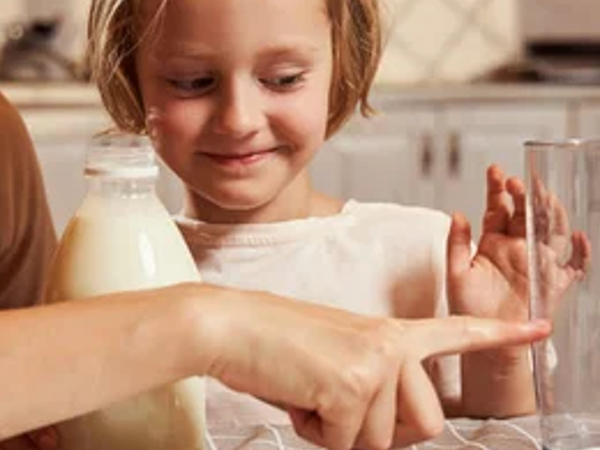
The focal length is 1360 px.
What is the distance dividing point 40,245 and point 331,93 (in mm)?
397

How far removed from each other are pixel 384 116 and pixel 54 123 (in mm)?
867

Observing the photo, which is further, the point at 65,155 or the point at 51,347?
the point at 65,155

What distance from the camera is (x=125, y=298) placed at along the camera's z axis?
0.82 m

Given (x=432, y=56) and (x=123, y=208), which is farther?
(x=432, y=56)

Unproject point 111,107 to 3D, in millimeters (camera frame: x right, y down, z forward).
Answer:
(-214, -134, 1545)

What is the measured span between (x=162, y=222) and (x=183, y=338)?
0.57 ft

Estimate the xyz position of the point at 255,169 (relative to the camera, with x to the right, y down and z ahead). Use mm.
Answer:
(-48, -58, 1436)

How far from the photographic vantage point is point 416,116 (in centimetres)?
364

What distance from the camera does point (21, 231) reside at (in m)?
1.46

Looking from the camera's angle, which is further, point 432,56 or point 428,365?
point 432,56

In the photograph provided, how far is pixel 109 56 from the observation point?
1.50 metres

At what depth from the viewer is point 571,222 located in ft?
2.83

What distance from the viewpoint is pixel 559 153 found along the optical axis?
0.85 meters

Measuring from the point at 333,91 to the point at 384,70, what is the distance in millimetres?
2699

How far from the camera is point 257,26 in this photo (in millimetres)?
1389

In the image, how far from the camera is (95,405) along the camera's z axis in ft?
2.65

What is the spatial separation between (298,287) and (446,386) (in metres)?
0.21

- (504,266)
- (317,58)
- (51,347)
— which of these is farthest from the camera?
(317,58)

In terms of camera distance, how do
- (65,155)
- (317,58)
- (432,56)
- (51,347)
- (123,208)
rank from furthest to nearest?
(432,56) > (65,155) > (317,58) > (123,208) > (51,347)

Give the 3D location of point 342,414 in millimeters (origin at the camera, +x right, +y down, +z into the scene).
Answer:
(25, 113, 814)

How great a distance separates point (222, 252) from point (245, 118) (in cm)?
26

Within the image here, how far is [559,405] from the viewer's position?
90 cm
